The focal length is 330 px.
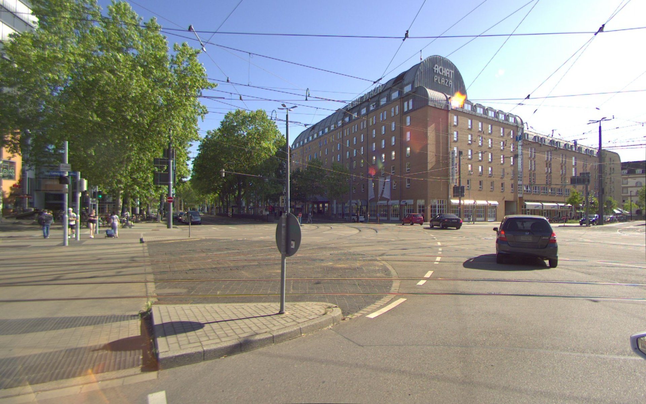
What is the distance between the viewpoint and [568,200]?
2924 inches

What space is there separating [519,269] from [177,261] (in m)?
9.74

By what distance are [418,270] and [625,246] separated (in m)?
13.0

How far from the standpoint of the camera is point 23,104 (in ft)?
77.0

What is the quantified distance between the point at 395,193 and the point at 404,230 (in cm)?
3999

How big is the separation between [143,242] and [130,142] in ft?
62.9

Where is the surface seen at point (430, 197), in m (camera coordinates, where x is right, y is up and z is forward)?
(18.54, 1.23, 58.51)

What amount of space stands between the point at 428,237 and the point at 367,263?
10.8 meters

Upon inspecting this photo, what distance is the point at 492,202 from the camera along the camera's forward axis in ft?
222

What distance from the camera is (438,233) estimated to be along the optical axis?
870 inches

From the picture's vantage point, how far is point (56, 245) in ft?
46.2

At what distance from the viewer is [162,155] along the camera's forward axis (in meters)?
33.0

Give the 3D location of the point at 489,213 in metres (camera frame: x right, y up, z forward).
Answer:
(33.33, -1.70, 67.23)

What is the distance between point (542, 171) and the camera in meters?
78.8

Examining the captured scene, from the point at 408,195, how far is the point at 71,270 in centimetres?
5641

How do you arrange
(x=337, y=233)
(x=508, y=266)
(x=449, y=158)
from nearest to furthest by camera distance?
(x=508, y=266) → (x=337, y=233) → (x=449, y=158)

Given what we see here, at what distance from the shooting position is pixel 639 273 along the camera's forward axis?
332 inches

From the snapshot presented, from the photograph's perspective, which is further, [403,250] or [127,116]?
[127,116]

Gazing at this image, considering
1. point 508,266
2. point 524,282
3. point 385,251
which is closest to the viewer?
point 524,282

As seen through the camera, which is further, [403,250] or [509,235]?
[403,250]

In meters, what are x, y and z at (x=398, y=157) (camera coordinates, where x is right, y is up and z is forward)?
(13.92, 8.60, 62.85)

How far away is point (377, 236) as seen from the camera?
1977cm

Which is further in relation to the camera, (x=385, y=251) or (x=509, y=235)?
(x=385, y=251)
